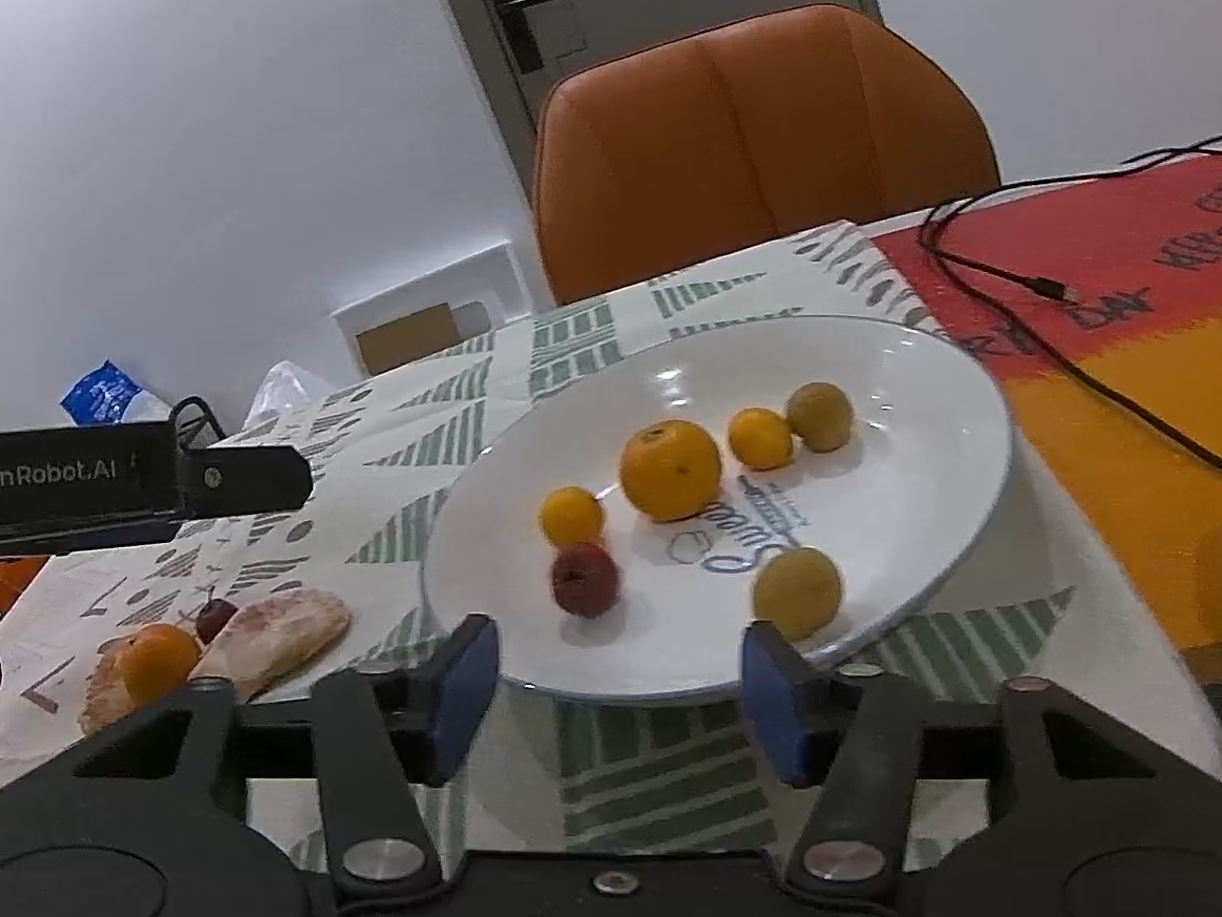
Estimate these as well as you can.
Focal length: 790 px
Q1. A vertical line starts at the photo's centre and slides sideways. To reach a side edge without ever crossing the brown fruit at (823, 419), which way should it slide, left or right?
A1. left

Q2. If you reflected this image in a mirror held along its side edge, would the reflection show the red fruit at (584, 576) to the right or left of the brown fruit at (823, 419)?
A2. right

